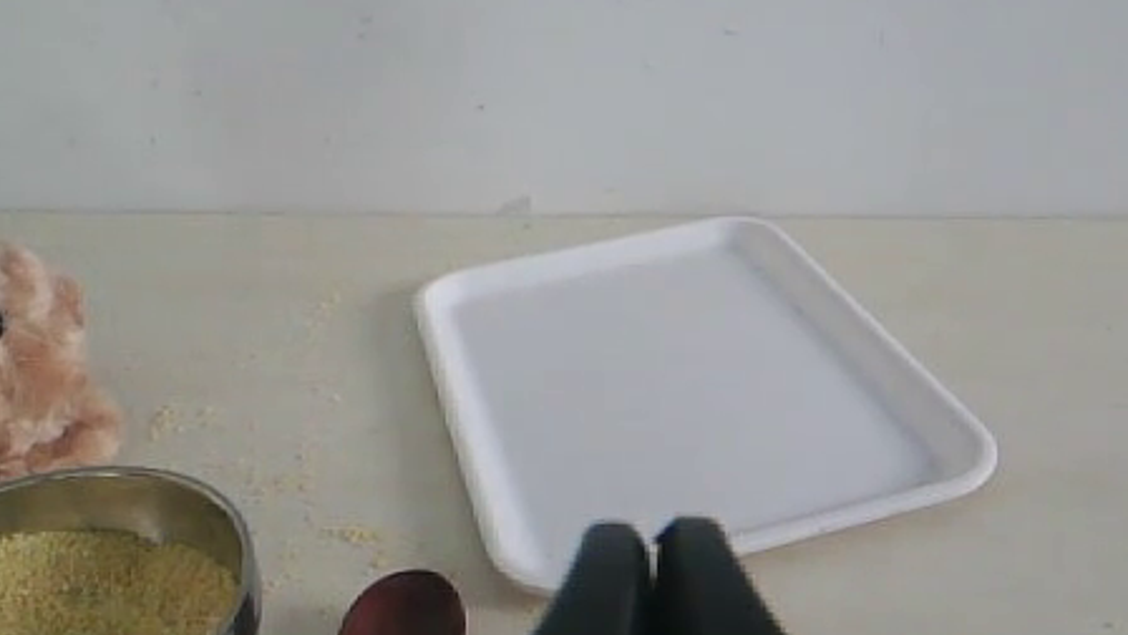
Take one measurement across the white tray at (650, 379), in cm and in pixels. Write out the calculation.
Real size: about 19.6 cm
Opposite edges: (453, 443), (901, 350)
Size in the image = sqrt((901 - 453)^2 + (443 - 350)^2) = 458 px
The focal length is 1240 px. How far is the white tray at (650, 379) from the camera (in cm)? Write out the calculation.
Depth = focal length * real size / size in the image = 1240 * 19.6 / 458 = 53.1 cm
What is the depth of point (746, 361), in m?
0.560
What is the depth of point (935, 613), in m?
0.412
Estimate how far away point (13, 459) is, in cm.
45.1
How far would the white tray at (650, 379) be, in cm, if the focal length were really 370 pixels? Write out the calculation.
Depth = focal length * real size / size in the image = 370 * 19.6 / 458 = 15.8 cm
